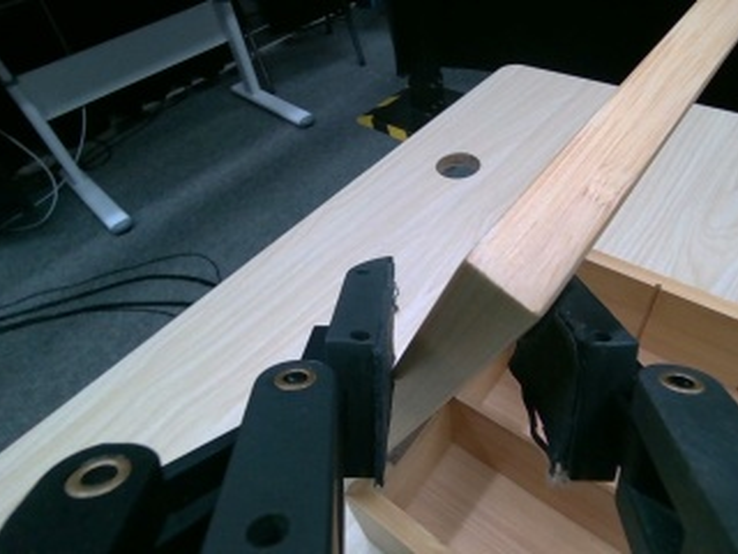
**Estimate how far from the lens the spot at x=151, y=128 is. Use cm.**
218.3 cm

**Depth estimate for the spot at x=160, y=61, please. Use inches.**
77.2 in

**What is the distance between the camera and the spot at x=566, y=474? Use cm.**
8.1 cm

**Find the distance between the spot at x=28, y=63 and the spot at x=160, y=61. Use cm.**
40.7 cm

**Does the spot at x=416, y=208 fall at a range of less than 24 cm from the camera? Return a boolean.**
false

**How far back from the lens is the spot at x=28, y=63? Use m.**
1.783 m

